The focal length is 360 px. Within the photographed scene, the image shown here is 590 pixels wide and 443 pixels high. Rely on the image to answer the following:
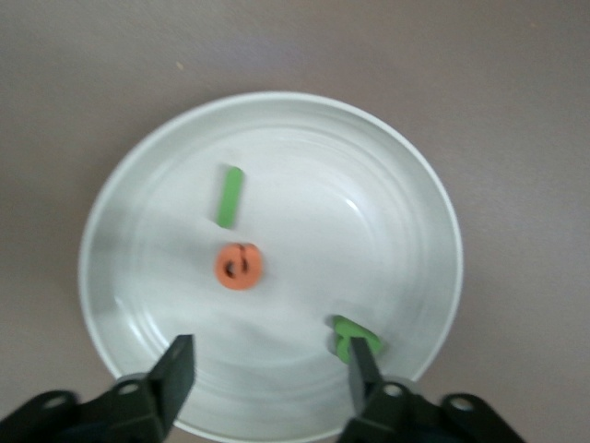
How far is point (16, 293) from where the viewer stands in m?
0.199

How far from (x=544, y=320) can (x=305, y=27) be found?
0.242 metres

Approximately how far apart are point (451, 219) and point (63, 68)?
0.689ft

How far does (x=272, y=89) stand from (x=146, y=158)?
0.239ft

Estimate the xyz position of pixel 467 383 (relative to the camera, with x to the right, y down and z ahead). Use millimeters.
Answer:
(119, 112, 248)

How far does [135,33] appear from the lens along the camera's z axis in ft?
0.568

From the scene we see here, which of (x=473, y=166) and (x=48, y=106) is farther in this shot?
(x=473, y=166)

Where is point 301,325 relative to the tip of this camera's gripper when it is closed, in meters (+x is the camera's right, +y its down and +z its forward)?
(0.014, 0.002, 0.053)

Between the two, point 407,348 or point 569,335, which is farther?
point 569,335

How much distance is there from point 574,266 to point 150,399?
0.262 m

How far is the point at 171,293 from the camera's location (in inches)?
7.93

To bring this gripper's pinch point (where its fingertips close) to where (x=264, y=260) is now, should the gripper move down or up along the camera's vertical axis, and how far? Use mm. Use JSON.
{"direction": "up", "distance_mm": 38}

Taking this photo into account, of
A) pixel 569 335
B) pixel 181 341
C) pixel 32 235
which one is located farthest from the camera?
pixel 569 335

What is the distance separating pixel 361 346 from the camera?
142mm

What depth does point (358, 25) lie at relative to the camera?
18.3 cm

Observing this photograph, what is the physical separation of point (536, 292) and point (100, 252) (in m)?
0.266

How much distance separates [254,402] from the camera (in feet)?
0.723

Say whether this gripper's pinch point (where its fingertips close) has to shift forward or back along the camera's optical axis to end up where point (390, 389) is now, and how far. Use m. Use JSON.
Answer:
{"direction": "back", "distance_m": 0.053}

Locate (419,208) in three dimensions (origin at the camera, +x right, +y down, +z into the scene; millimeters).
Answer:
(67, -8, 195)

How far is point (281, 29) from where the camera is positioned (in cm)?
18.0

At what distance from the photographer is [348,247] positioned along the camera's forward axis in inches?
8.18

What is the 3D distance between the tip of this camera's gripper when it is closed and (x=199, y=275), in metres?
0.066

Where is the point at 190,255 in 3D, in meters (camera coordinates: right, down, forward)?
(-0.059, 0.018, 0.198)

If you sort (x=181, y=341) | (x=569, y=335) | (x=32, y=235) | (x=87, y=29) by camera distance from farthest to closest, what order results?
1. (x=569, y=335)
2. (x=32, y=235)
3. (x=87, y=29)
4. (x=181, y=341)

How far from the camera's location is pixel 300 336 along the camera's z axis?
0.219 metres

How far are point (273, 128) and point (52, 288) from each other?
15.4 cm

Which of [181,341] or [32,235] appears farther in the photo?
[32,235]
